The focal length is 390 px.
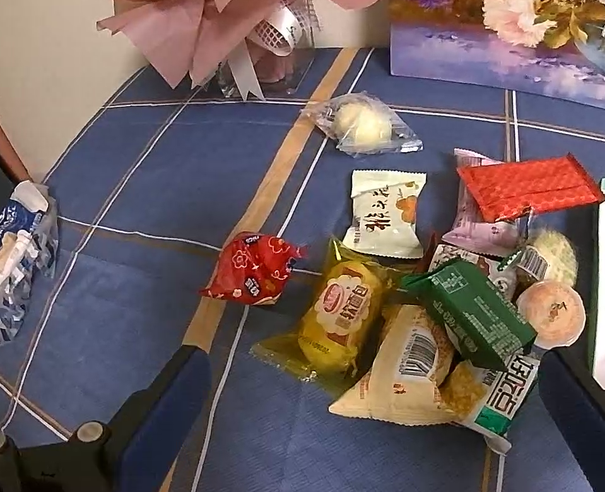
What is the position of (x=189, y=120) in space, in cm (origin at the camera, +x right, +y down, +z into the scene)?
(-15.5, -16.3, 48.4)

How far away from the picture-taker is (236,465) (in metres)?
0.23

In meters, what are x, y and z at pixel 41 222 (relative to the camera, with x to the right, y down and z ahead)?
(-0.317, -0.025, 0.388)

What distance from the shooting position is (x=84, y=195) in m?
0.45

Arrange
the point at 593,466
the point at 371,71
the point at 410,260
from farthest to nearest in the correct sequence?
the point at 371,71
the point at 410,260
the point at 593,466

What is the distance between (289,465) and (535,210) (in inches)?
9.92

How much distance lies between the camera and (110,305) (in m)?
0.34

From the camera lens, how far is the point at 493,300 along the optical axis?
0.21m

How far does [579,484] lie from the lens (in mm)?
166

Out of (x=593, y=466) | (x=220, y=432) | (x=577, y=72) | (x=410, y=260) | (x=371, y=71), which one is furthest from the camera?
(x=371, y=71)

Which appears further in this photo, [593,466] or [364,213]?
[364,213]

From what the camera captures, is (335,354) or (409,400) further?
(335,354)

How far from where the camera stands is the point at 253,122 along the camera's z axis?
447 millimetres

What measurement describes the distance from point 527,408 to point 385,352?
11.2 cm

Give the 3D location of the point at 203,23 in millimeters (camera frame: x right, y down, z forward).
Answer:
(-117, -236, 361)

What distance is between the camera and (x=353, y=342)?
229 mm

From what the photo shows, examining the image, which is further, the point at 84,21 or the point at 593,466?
the point at 84,21

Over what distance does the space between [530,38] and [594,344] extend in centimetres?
34.8

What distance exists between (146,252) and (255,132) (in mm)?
182

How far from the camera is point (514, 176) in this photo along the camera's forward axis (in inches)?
10.54

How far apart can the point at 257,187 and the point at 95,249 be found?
0.19 m

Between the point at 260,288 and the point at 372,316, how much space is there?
8.3 cm

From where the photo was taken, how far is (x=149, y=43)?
12.95 inches
